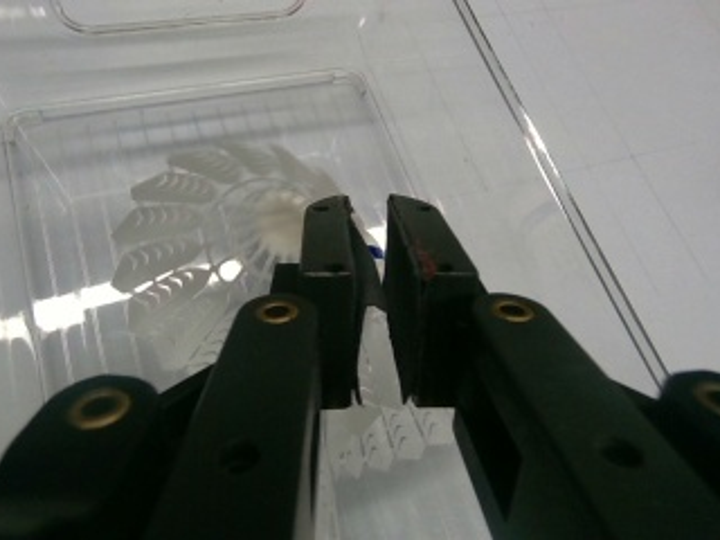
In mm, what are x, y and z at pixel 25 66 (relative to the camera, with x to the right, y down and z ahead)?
(-138, -84, 195)

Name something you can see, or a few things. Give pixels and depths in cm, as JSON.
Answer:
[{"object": "white shuttlecock", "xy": [203, 230], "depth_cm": 18.4}]

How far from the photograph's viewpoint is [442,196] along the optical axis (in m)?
0.221

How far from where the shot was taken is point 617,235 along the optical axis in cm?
23.6

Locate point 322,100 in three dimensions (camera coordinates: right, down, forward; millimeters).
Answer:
(-17, -78, 224)

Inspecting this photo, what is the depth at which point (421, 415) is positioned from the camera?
0.578ft

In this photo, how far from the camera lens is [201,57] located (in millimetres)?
218

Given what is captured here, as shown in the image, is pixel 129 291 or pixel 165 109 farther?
pixel 165 109

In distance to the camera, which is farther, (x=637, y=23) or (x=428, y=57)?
(x=637, y=23)

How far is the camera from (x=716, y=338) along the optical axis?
22.6 centimetres

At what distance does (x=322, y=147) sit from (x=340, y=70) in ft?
0.149

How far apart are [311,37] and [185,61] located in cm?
6.2

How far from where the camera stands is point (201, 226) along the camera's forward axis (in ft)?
0.607

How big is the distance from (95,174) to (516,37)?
0.228m

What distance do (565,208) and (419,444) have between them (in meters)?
0.134

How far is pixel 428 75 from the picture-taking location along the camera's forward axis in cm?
24.7

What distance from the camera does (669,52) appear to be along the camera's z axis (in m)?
0.299

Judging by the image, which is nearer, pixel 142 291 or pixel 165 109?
pixel 142 291
